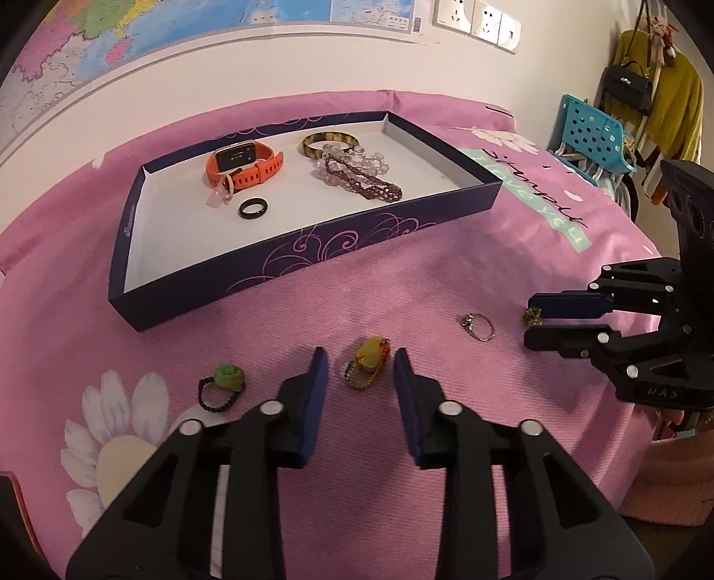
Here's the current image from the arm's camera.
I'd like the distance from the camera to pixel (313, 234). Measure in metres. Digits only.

0.145

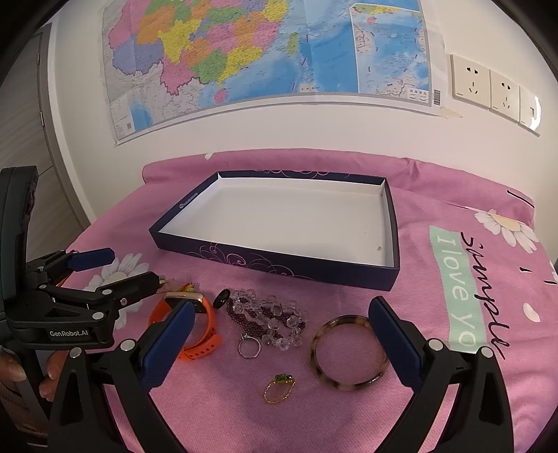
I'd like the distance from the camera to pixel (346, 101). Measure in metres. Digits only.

0.304

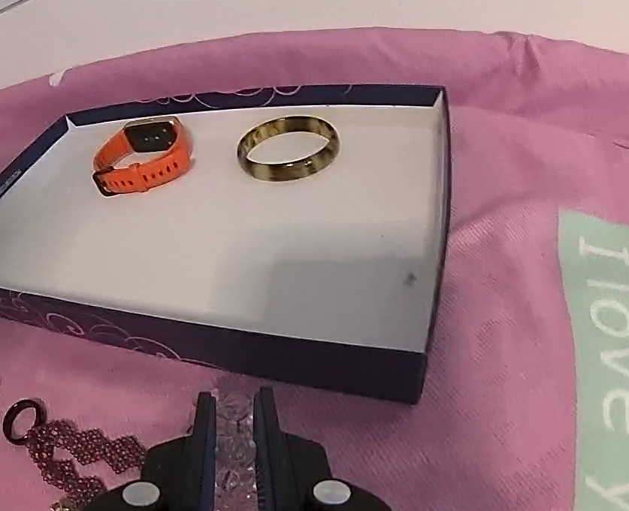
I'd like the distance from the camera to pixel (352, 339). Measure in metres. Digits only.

0.177

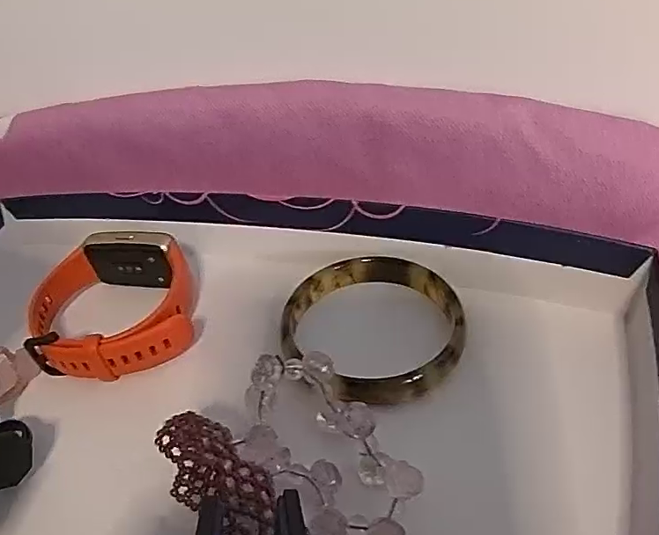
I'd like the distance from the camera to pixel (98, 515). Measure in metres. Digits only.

0.135

